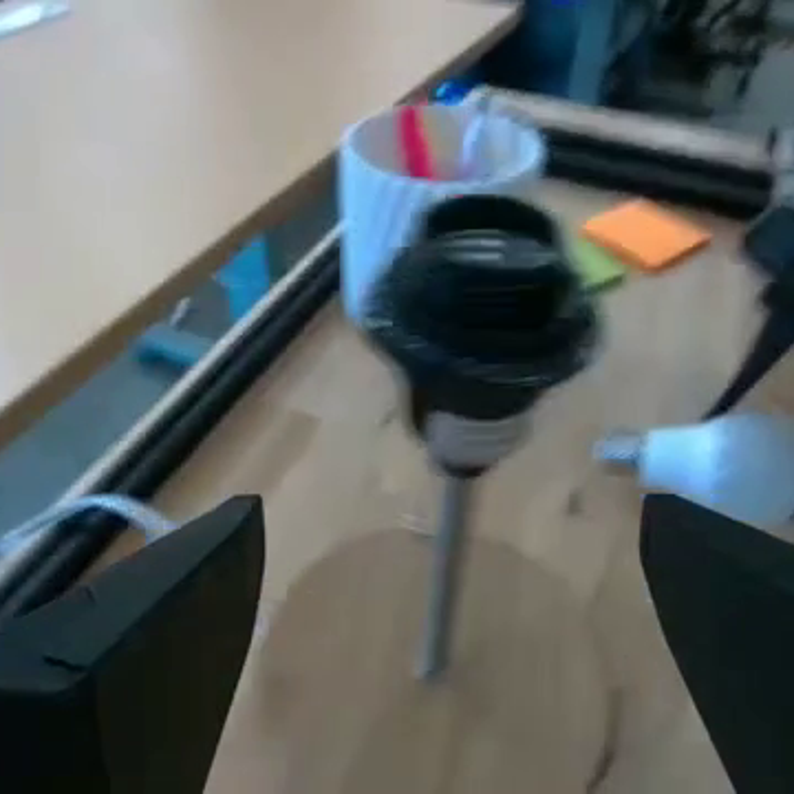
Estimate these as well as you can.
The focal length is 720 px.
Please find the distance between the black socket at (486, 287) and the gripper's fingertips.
2.1 inches
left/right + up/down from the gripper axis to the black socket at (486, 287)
right 0.3 inches; up 1.1 inches
